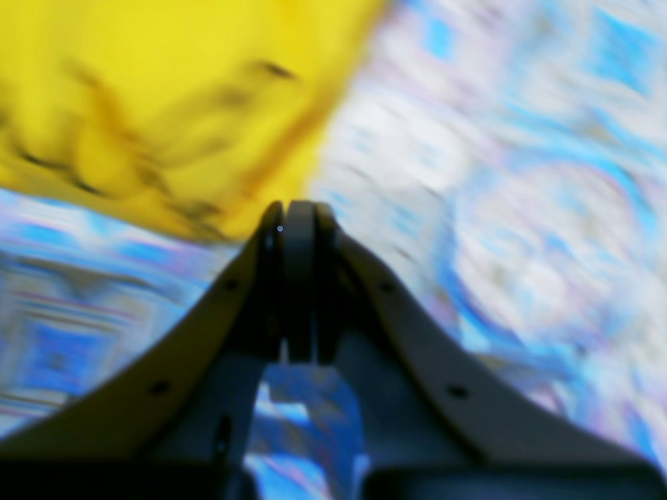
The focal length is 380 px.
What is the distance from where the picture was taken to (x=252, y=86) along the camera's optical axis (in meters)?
0.15

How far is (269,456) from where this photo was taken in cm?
16.4

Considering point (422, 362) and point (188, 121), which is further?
point (188, 121)

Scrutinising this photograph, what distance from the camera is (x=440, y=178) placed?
0.16m

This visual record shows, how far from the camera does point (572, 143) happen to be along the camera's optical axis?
6.61 inches

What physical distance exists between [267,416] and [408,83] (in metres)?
0.15

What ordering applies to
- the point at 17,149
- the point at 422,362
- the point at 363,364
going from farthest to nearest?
the point at 17,149
the point at 363,364
the point at 422,362

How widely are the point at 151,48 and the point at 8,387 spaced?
15.3 centimetres

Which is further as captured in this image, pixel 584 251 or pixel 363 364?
pixel 584 251

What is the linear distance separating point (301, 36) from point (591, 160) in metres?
0.13

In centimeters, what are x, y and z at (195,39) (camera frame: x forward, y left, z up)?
(14.8, 5.5, 8.4)

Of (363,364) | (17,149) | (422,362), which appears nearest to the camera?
(422,362)

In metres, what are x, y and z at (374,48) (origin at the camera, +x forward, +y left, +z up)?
(0.155, -0.016, 0.081)

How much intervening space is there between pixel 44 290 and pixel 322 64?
0.15m

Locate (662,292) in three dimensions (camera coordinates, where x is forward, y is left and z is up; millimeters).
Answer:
(177, -144, -19)

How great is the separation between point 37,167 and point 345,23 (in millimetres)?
137

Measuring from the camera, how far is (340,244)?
9.8cm

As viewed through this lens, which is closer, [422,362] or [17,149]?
[422,362]

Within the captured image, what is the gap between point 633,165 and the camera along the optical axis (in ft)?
0.56

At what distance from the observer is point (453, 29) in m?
0.16

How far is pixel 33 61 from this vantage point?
14.2 cm

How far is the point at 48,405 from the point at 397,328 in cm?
16.3

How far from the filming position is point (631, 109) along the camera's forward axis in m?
0.17
